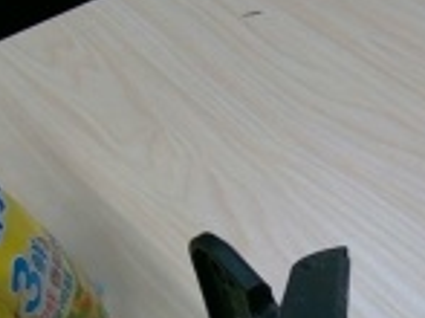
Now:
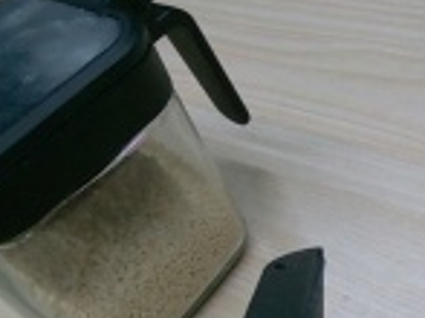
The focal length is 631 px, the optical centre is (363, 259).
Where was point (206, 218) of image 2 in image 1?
out of view
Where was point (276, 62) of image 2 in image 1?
out of view
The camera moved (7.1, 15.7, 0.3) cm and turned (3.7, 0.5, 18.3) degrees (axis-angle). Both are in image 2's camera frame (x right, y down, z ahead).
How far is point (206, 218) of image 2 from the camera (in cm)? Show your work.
In image 1: out of view, so can't triangulate
Depth by eye ≈ 20.0 cm
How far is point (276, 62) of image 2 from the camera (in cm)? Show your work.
In image 1: out of view, so can't triangulate
Depth by eye ≈ 29.9 cm
